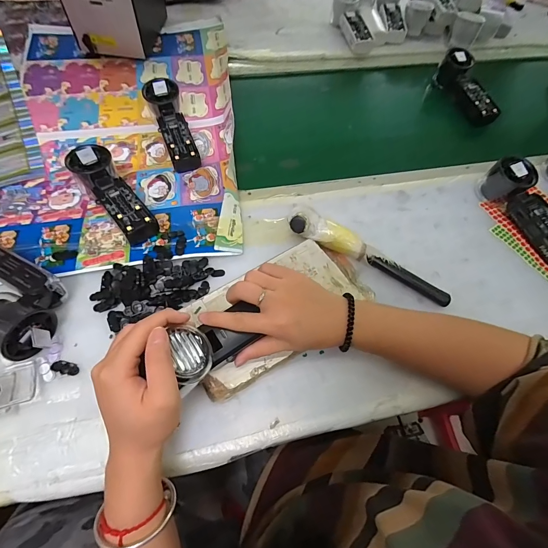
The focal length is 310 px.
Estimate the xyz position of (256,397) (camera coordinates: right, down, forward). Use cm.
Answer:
(-1.9, 13.3, 33.2)

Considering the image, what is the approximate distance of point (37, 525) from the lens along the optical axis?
353mm

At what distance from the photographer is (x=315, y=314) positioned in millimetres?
296

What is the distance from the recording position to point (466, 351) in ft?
0.981

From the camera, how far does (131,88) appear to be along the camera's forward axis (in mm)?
583

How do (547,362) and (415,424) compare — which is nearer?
(547,362)

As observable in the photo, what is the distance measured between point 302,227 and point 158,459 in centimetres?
28.2

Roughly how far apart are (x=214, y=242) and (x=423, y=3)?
75.4cm

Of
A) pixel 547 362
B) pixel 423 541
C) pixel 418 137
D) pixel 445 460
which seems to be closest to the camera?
pixel 423 541

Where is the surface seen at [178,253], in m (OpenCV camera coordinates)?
(-0.122, -0.026, 0.396)

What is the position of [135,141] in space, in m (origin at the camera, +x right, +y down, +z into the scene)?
(-0.236, -0.227, 0.527)

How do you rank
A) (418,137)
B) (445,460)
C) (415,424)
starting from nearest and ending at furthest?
1. (445,460)
2. (418,137)
3. (415,424)

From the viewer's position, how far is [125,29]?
1.882 ft

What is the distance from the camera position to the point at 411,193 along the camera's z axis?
48.3cm

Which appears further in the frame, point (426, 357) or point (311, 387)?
point (311, 387)

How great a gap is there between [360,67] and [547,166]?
41.7 centimetres

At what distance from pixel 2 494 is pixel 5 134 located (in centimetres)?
53.4

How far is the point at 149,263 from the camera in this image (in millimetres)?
387

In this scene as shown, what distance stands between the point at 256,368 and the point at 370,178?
35.9 cm

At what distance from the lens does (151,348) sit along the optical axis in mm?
232

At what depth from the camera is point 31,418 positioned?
309 millimetres

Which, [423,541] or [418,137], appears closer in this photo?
[423,541]

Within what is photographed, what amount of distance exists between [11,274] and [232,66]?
0.562 metres
